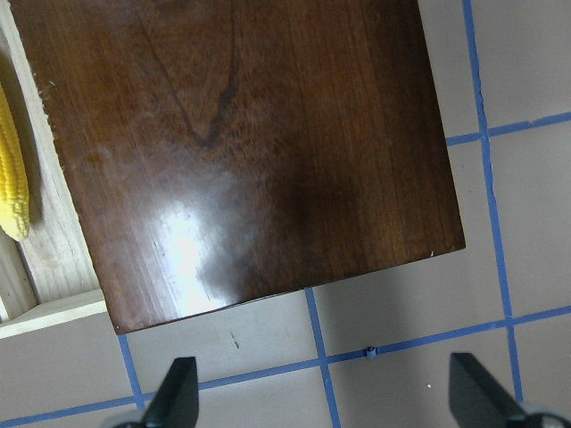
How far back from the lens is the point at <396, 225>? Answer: 11.3 in
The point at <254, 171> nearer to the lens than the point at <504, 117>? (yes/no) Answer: yes
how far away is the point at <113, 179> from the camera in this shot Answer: 11.1 in
